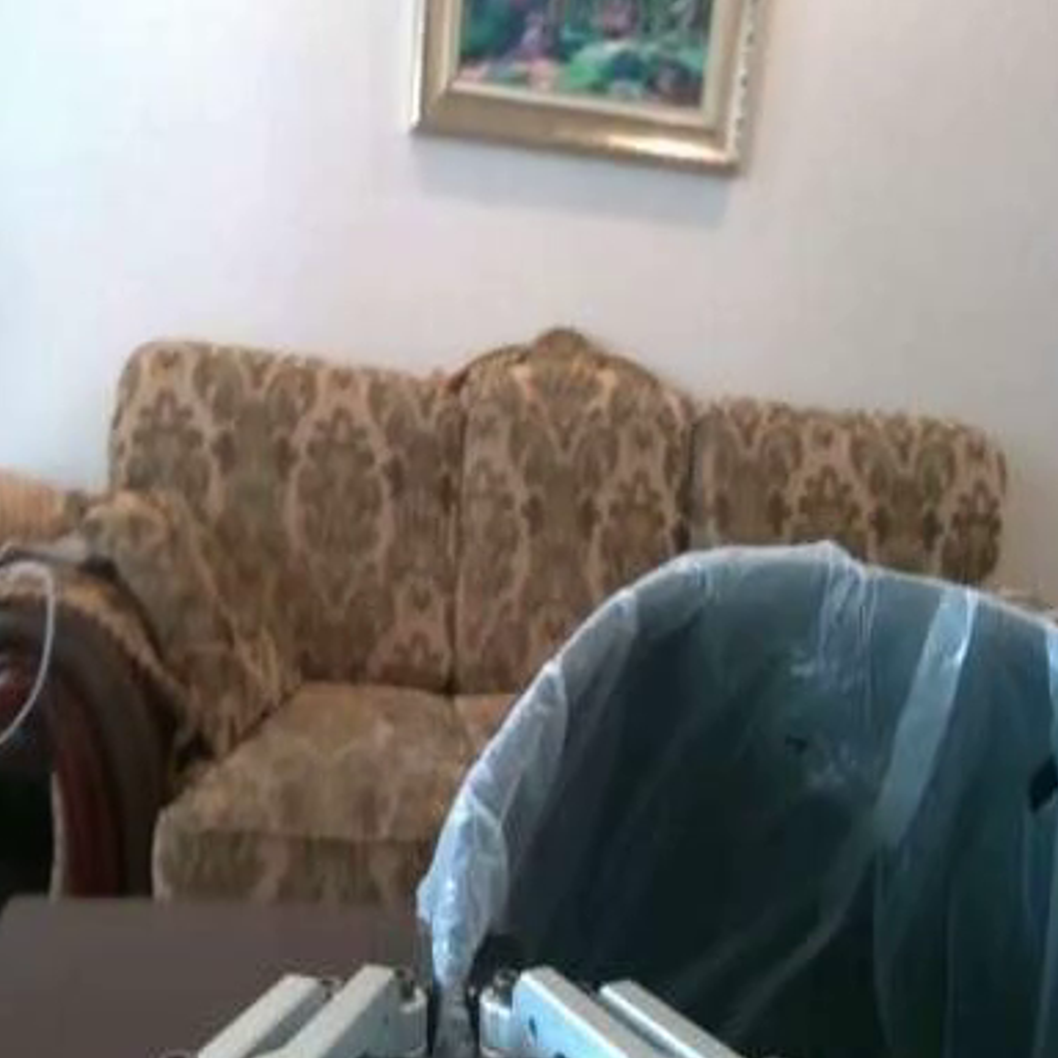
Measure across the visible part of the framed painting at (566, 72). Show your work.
Physical span ≈ 80.1 cm
Edge pixels: (419, 67), (749, 80)
Span in pixels = √((749 - 419)² + (80 - 67)²) = 330 px
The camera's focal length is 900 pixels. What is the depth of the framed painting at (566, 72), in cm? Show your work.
Depth = focal length · physical span / span in pixels = 900 · 80.1 / 330 = 218.5 cm
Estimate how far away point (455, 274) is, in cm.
219.4
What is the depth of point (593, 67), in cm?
214.3
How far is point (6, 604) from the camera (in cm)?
133.8
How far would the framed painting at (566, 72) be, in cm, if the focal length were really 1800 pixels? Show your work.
Depth = focal length · physical span / span in pixels = 1800 · 80.1 / 330 = 436.9 cm
